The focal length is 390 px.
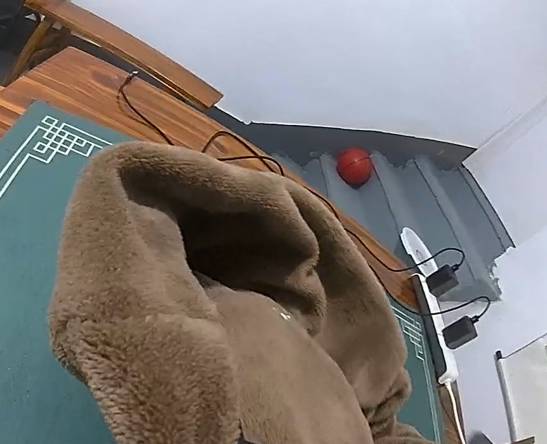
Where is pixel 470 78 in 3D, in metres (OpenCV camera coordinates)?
(1.112, -0.844, 1.875)

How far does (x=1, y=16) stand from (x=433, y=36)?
1932 millimetres

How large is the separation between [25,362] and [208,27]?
1785 mm

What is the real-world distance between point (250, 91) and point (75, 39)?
0.876 metres

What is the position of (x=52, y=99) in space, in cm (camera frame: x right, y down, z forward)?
(-27.8, -18.1, 44.7)

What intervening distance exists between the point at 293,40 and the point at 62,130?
1.588m

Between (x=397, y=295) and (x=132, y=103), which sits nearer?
(x=132, y=103)

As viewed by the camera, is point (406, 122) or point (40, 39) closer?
point (40, 39)

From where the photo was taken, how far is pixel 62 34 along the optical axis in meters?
1.478

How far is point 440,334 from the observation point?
0.725 meters

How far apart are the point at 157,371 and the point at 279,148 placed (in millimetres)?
2087

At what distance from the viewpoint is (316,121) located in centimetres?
203.9

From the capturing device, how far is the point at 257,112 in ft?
6.524

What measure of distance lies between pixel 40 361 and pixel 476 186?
2.303 metres

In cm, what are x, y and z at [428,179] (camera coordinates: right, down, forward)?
(86.1, -26.7, 204.8)

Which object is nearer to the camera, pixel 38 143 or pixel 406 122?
pixel 38 143

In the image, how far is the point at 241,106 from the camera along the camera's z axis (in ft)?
6.437

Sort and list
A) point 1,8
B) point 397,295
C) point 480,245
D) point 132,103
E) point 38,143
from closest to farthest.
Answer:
point 38,143 < point 132,103 < point 397,295 < point 1,8 < point 480,245

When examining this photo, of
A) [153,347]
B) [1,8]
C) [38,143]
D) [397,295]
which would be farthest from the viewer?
[1,8]

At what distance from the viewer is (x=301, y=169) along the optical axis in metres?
2.211

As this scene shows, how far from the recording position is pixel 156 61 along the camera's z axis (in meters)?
1.445

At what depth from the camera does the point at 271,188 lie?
168mm

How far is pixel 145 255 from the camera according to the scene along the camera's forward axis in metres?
0.110
